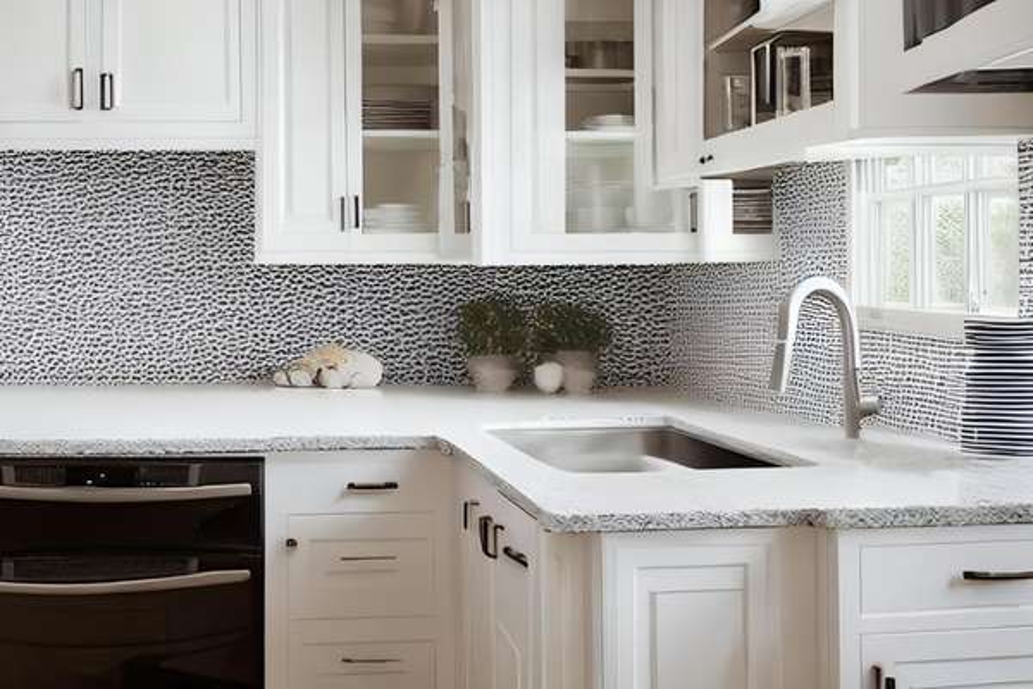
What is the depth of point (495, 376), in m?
3.99
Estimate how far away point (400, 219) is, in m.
3.73
